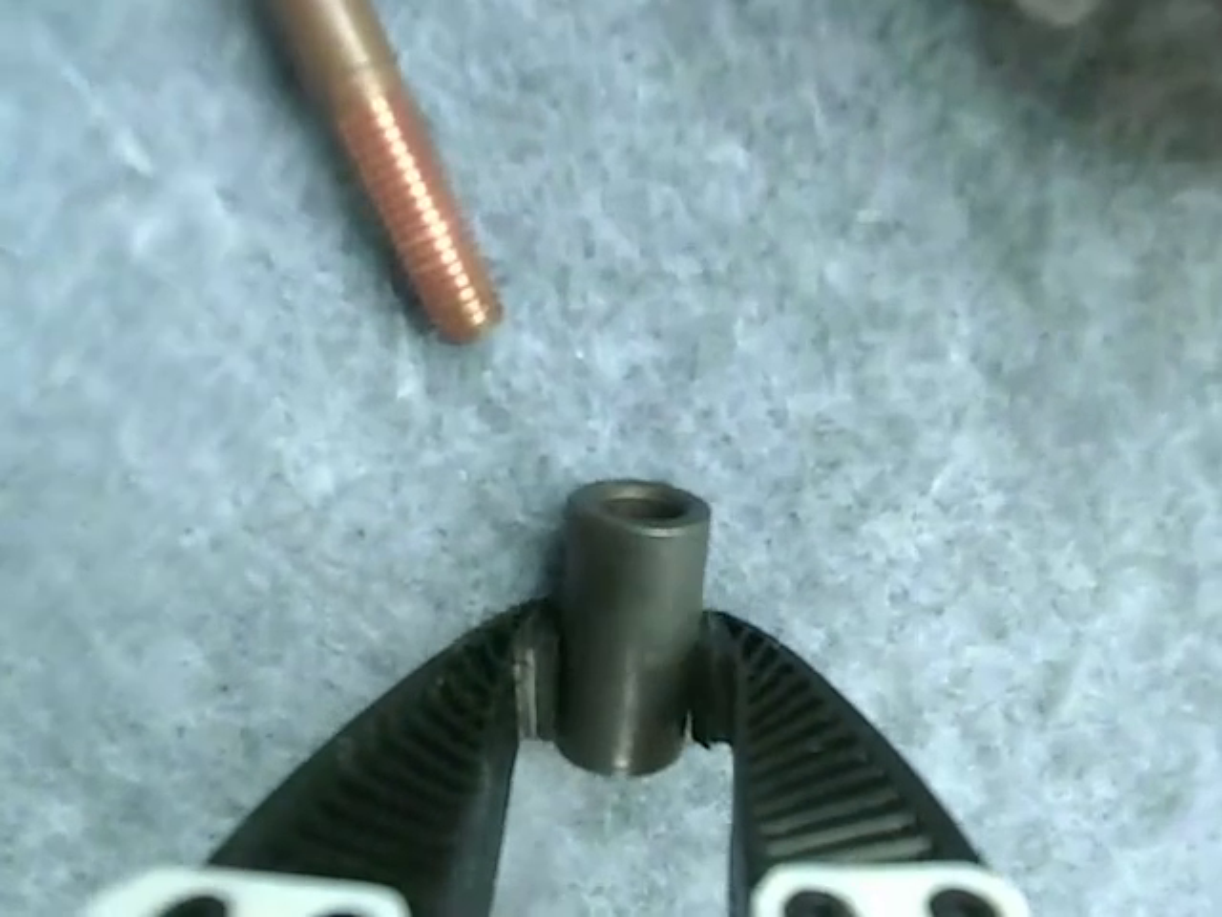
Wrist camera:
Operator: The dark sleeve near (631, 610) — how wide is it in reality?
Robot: Roughly 0.018 metres
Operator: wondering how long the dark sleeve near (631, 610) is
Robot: Roughly 0.037 metres
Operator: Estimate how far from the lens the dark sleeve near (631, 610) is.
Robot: Roughly 0.102 metres
